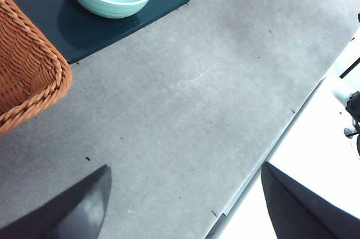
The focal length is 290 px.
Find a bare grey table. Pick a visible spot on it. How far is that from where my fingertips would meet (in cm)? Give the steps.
Where the fingertips would meet: at (189, 171), depth ≈ 12.3 cm
Bare grey table: at (189, 95), depth ≈ 40.6 cm
Ahead = object depth - fingertip depth = 40.6 - 12.3 = 28.3 cm
Right of the fingertips ≈ 0.1 cm
Down from the fingertips ≈ -3.9 cm
Total distance = sqrt(ahead^2 + right^2 + down^2) = sqrt(28.3^2 + 0.1^2 + (-3.9)^2) = 28.6 cm
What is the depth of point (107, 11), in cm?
37.4
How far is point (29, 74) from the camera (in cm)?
31.0
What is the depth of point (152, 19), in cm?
43.8
